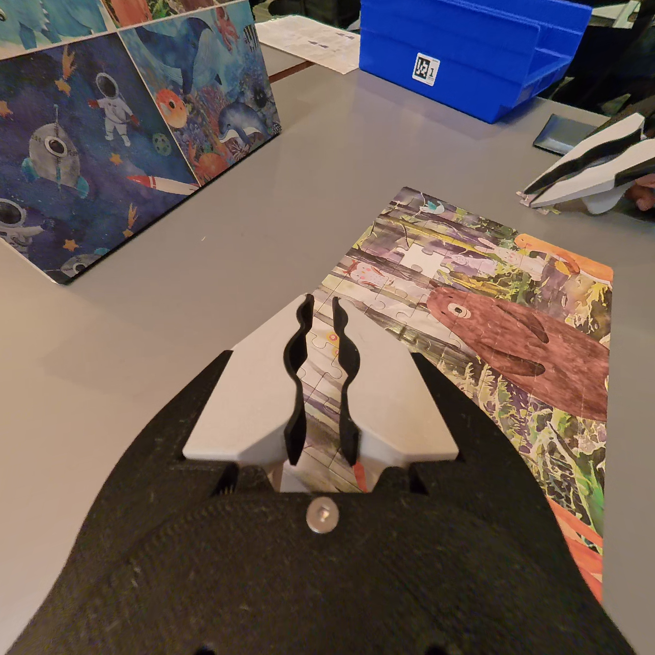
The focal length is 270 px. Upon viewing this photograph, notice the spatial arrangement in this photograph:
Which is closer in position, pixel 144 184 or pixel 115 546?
pixel 115 546

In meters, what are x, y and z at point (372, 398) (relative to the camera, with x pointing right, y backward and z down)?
(0.013, -0.078, 0.020)

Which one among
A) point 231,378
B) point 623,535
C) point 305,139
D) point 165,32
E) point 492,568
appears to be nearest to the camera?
point 492,568

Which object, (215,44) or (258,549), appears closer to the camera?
(258,549)

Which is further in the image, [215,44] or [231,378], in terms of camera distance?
[215,44]

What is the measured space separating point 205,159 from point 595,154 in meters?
0.397

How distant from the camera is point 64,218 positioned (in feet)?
0.638

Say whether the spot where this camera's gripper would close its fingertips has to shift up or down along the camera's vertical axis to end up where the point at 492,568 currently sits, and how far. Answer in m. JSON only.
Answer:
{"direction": "down", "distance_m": 0.053}

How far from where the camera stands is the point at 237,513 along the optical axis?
0.050 m

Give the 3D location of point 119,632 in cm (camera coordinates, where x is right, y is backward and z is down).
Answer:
(-2.9, -3.8, 4.2)

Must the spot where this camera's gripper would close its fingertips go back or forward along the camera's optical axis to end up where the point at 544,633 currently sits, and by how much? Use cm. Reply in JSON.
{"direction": "back", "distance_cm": 11.5}

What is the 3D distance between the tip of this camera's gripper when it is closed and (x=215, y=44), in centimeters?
28.7

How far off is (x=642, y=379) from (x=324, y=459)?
0.237 meters

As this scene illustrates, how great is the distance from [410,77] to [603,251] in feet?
1.305

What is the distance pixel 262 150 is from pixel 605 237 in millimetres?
387

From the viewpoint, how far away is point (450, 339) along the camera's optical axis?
0.674 ft

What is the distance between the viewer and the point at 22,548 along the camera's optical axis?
0.420 feet

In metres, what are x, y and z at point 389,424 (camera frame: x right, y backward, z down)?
(0.016, -0.071, 0.025)

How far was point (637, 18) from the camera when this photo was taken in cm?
96.3

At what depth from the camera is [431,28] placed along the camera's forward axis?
387mm

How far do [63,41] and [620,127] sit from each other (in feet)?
1.529

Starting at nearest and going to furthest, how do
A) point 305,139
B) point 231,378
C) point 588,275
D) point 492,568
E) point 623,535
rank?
point 492,568 → point 231,378 → point 623,535 → point 588,275 → point 305,139

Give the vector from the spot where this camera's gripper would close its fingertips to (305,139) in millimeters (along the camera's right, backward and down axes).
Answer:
(-28, -196, -224)

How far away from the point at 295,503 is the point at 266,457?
1.7 cm

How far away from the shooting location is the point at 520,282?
0.241 metres

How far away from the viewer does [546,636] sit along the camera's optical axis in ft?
0.124

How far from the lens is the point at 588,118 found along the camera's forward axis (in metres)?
0.445
